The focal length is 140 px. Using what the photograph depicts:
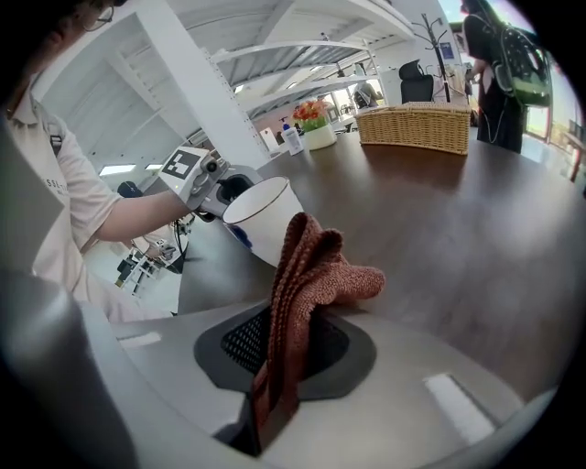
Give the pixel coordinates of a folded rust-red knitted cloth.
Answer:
(311, 270)

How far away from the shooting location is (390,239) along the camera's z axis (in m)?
0.140

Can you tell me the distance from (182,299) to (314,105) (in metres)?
0.680

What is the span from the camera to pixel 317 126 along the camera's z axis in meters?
0.461

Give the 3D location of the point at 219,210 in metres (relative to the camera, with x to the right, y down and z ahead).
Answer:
(-0.111, -0.030, 0.197)

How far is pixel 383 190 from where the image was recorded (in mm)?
200

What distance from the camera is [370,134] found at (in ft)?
1.080

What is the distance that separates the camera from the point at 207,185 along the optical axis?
0.666 ft

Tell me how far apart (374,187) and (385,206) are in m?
0.057

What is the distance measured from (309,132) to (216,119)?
596mm

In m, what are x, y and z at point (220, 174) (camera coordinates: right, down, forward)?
(-0.122, -0.094, 0.212)

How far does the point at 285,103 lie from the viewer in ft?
3.852

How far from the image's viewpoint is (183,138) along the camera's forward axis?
326.7cm

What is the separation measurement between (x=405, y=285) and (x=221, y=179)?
28.5 cm

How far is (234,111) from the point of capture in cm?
65.7

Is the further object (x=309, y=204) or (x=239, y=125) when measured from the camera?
(x=239, y=125)

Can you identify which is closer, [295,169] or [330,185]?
[330,185]

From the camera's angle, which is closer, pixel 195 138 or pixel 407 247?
pixel 407 247
